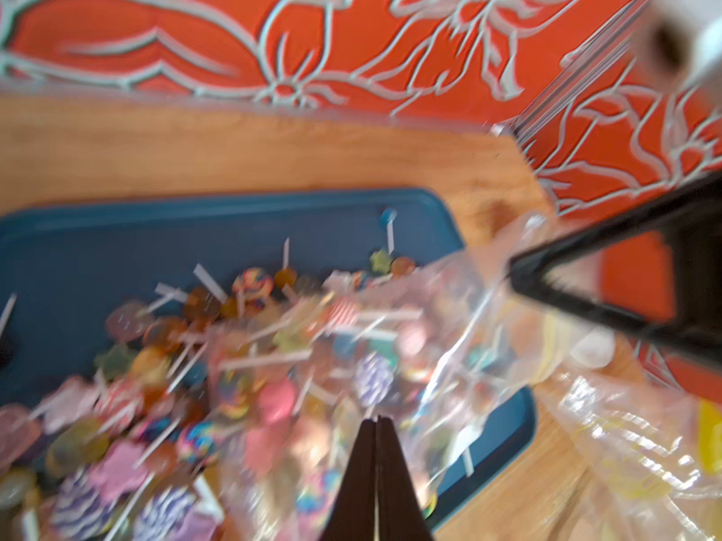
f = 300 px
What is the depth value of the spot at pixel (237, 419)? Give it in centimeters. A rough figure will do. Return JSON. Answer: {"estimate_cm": 17}
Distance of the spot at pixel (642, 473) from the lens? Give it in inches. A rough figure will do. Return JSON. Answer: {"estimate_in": 10}
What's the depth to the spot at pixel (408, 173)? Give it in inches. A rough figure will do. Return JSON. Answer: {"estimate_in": 15}
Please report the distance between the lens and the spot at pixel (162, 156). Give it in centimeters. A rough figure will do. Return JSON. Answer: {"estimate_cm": 25}
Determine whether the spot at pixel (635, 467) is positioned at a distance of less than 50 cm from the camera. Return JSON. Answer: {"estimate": true}
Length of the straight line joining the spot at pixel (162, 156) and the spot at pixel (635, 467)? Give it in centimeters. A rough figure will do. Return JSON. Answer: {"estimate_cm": 48}
